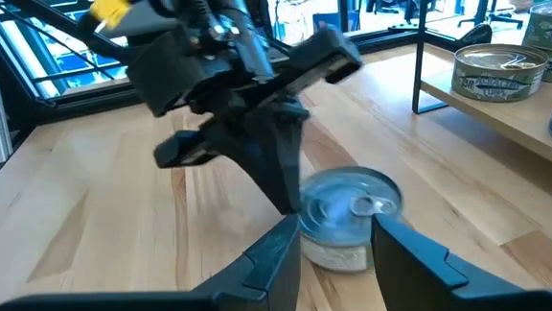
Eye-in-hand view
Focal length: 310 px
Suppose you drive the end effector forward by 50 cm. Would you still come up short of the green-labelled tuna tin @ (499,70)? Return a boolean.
false
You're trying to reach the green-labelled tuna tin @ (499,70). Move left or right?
right
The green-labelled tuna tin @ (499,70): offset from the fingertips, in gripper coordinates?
right 16.8 cm / up 4.4 cm / forward 21.5 cm
